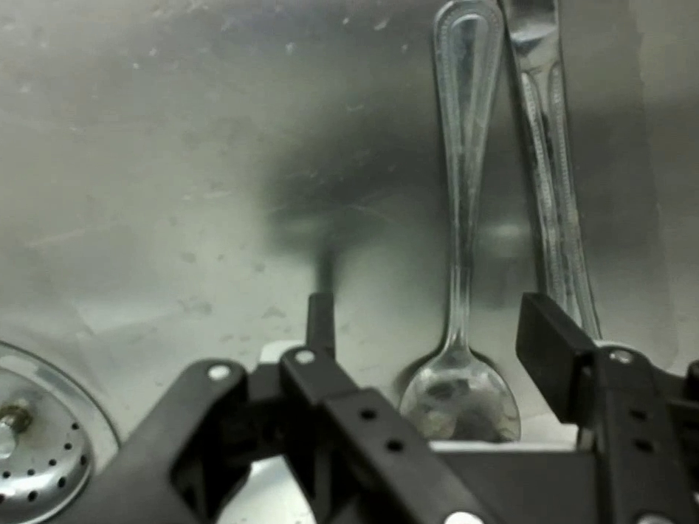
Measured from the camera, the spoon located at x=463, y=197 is 6.8 in away.
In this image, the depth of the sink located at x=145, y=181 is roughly 6.5 in.
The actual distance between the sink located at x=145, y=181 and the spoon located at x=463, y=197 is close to 3.9 in.
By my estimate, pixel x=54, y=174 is 6.4 in from the camera.
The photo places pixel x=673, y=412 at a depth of 4.5 in.
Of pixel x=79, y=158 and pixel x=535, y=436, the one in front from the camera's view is pixel x=79, y=158.
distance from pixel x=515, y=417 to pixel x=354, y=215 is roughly 3.9 in
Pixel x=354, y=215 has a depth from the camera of 6.8 in.
